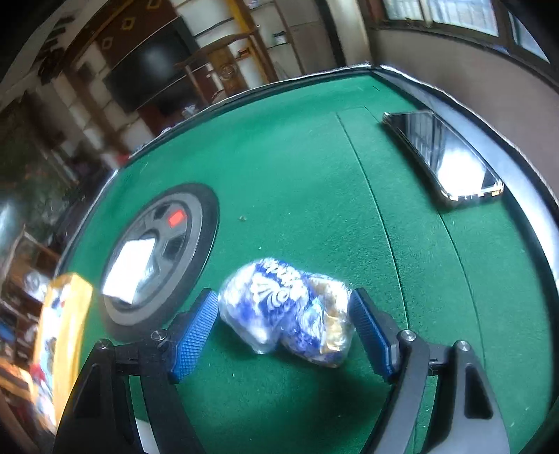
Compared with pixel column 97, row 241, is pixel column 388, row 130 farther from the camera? No
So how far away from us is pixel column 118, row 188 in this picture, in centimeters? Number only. 46.7
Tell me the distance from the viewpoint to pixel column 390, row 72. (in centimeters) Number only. 32.3
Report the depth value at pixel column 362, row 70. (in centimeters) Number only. 37.2
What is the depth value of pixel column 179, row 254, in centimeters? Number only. 20.3
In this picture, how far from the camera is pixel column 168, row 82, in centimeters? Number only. 162.6
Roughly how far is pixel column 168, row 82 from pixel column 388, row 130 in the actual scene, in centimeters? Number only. 245.8
